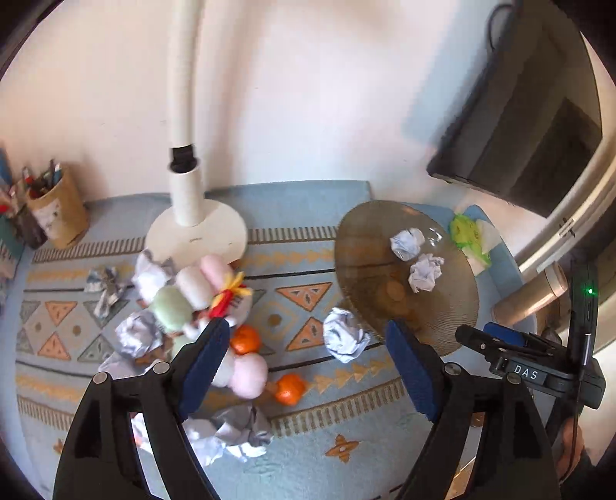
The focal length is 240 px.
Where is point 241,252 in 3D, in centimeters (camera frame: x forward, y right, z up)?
(32.2, -8.9, 0.8)

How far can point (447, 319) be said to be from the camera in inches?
12.82

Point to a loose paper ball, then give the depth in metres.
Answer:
(345,338), 0.257 metres

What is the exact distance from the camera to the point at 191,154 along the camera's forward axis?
0.242 meters

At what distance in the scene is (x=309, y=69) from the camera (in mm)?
239

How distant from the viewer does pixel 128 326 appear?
0.672ft

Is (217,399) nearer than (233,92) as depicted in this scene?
Yes

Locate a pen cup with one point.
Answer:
(57, 212)

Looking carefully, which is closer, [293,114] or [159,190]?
[293,114]

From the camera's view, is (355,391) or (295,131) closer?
(355,391)

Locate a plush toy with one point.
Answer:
(195, 288)

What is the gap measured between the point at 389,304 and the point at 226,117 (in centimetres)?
36.9

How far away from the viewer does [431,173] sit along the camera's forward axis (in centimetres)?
31.4

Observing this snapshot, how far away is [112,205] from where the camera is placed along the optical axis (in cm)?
31.4

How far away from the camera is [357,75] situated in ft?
0.837

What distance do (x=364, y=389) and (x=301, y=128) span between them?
38.2 centimetres

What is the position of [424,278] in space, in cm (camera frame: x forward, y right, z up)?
(34.7, 19.2, -3.3)

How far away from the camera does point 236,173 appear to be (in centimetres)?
36.4

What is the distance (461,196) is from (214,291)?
2.167 ft

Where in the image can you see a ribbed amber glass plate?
[354,246]

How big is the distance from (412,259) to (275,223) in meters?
0.252
